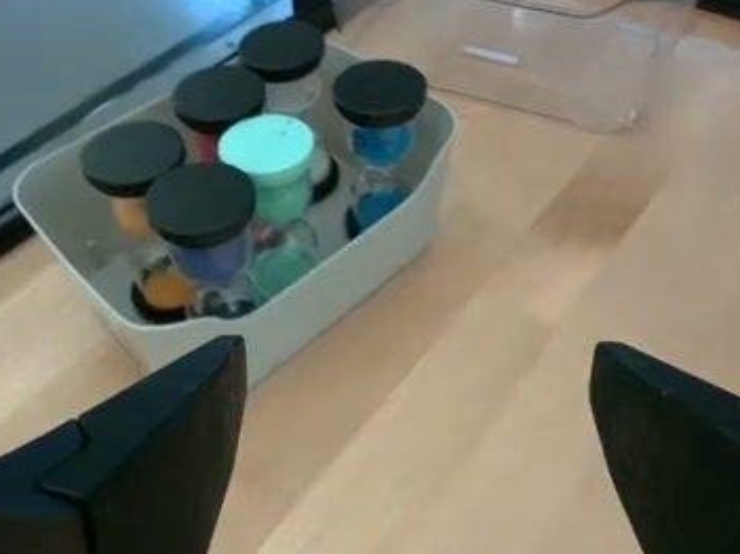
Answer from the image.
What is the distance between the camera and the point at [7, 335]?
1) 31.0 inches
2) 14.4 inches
2)
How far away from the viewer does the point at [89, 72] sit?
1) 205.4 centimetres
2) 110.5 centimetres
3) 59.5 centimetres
1)
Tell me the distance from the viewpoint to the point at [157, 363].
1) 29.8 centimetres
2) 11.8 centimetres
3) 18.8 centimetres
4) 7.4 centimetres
1)
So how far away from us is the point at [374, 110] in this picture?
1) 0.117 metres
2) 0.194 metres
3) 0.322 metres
3)
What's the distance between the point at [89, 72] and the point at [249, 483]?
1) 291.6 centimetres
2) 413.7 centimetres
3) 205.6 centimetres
3)
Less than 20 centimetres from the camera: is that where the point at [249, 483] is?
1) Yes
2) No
2)
